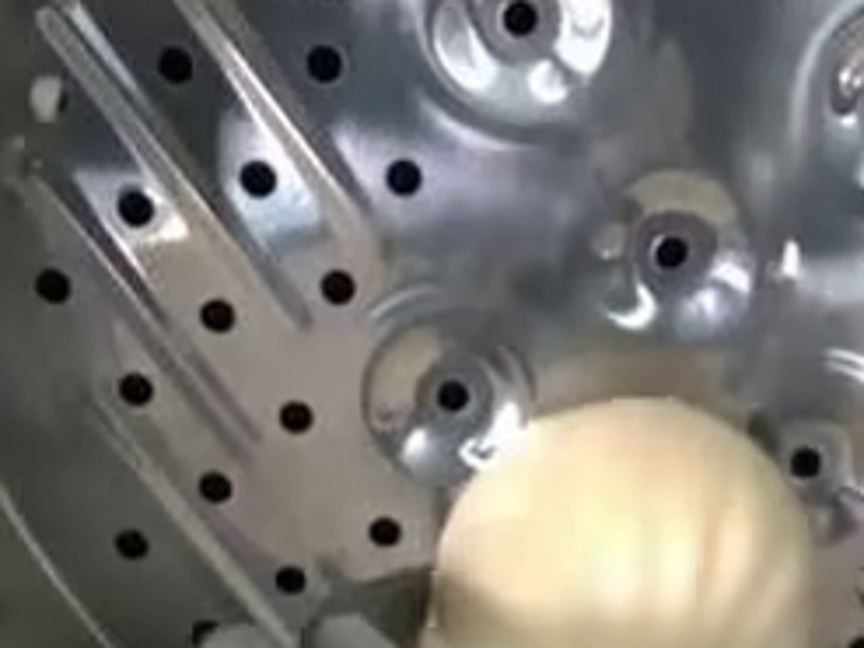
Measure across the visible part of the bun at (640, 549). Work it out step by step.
True span ≈ 7.5 cm
Endpoints: (438, 549), (816, 549)
Span in pixels = 816 − 438 = 378 px
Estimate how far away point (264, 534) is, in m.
0.236
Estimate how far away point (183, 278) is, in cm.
22.2
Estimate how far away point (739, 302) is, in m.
0.225
